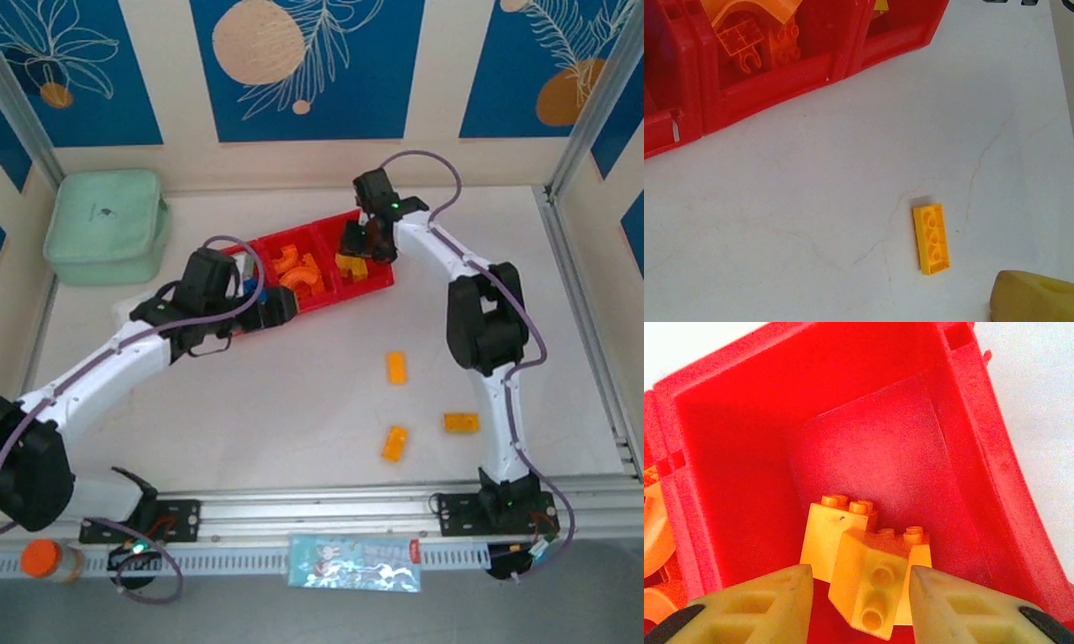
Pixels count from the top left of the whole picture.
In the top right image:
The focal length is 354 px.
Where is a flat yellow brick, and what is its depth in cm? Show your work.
Location: (931, 238)
Edge pixels: (926, 204), (936, 273)
Apparent size = √((936 − 926)² + (273 − 204)²) = 70 px
Physical size ≈ 6.5 cm
Distance = focal length × physical size ÷ apparent size = 354 × 6.5 ÷ 70 = 32.9 cm
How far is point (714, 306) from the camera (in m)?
0.234
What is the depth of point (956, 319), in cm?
36.3
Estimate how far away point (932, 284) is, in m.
0.349
